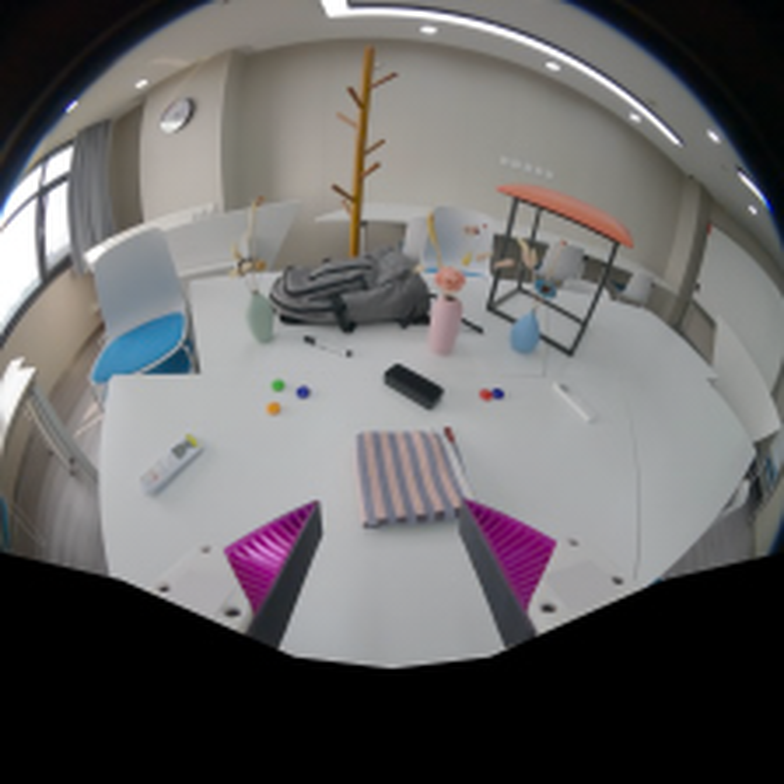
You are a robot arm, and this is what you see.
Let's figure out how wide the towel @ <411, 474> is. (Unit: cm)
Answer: 17.8 cm
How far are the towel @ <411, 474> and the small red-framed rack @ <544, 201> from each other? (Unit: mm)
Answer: 761 mm
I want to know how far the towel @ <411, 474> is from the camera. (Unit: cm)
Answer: 50.6 cm
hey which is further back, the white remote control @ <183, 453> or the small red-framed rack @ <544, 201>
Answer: The small red-framed rack
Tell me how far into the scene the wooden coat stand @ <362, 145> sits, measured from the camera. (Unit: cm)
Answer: 93.3 cm
